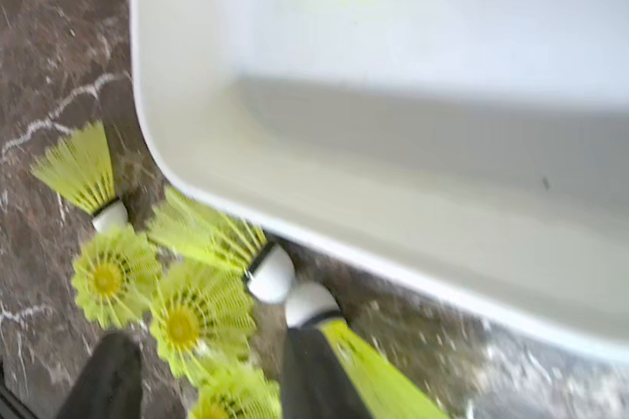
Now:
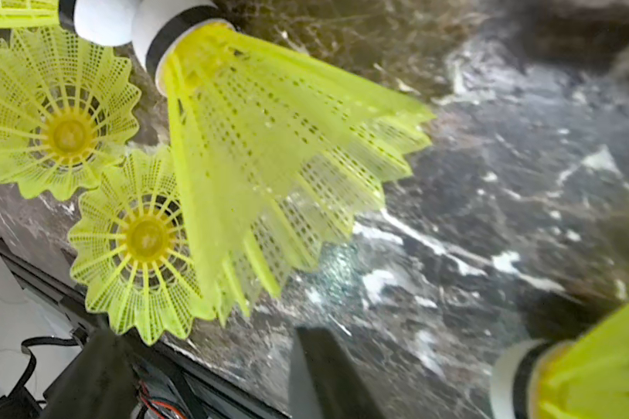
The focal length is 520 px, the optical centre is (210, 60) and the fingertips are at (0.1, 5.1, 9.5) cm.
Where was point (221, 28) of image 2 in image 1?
[344, 326]
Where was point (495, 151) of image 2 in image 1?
out of view
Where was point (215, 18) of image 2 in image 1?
[339, 316]
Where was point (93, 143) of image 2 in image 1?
[196, 340]
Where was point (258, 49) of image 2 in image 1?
[364, 348]
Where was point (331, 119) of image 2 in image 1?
[392, 406]
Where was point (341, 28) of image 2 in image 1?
[412, 355]
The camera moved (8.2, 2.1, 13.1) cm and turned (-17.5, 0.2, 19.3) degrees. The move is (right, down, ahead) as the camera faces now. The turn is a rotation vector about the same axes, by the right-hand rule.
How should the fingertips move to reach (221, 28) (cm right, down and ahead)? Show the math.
In image 1: (344, 326)
Lens distortion: small
Without the rotation = (344, 326) rotated by (17.5, -0.2, -19.3) degrees = (379, 99)
Shift in x = 379 - 221 = 158 px
Pixels from centre = 379 - 210 = 169 px
Depth = (focal length * move right - pixels from centre * move ahead) / shift = (520 * 8.2 - 169 * 13.1) / 158 = (4264 - 2213.9) / 158 = 2050.1 / 158 = 13.0 cm
Right of the camera = (x - centre x) * depth / focal length = (221 - 210) * 13.0 / 520 = 0.3 cm
Down from the camera = (y - centre y) * depth / focal length = (28 - 60) * 13.0 / 520 = -0.8 cm
From the fingertips = (right, down, depth) - fingertips = (0.3, -0.8, 13.0) - (0.1, 5.1, 9.5) = (0.2, -5.9, 3.5) cm
Would the fingertips close on that exact spot? no
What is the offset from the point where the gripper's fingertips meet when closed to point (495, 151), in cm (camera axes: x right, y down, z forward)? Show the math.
In image 1: out of view, so can't triangulate
Depth ~ 11.6 cm
Right of the camera = (x - centre x) * depth / focal length = (495 - 210) * 11.6 / 520 = 6.4 cm
Down from the camera = (y - centre y) * depth / focal length = (151 - 60) * 11.6 / 520 = 2.0 cm
From the fingertips = (right, down, depth) - fingertips = (6.4, 2.0, 11.6) - (0.1, 5.1, 9.5) = (6.3, -3.1, 2.1) cm
Would the fingertips close on that exact spot? no
